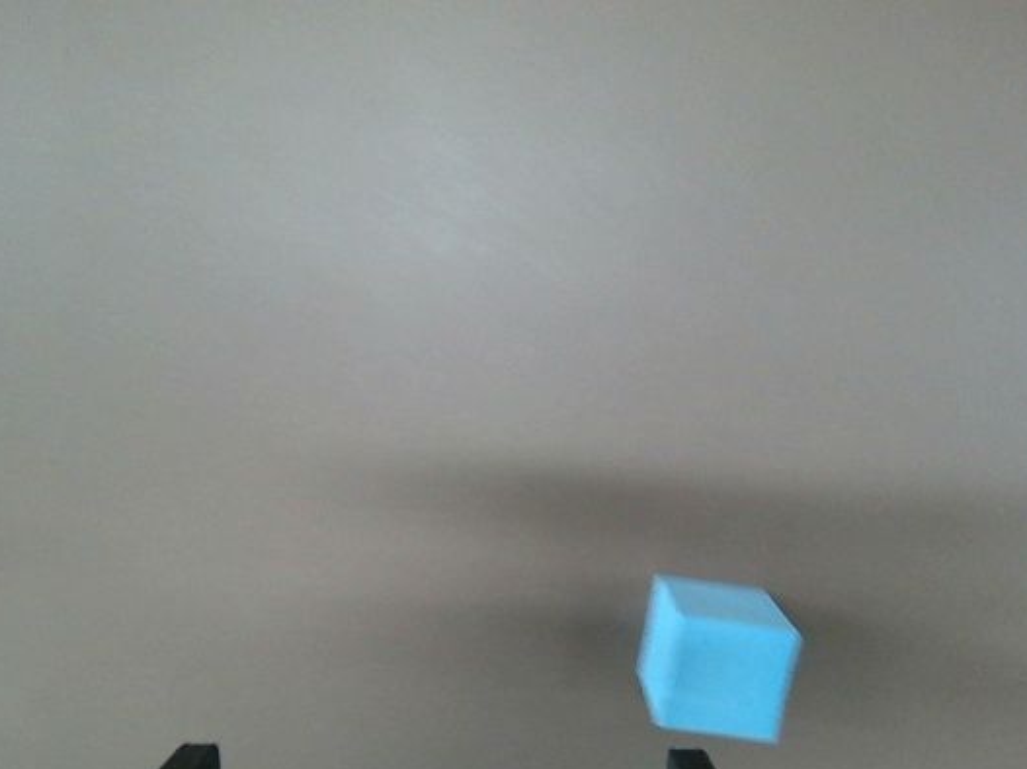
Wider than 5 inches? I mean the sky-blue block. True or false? false
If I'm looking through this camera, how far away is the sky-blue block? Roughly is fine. 15 inches
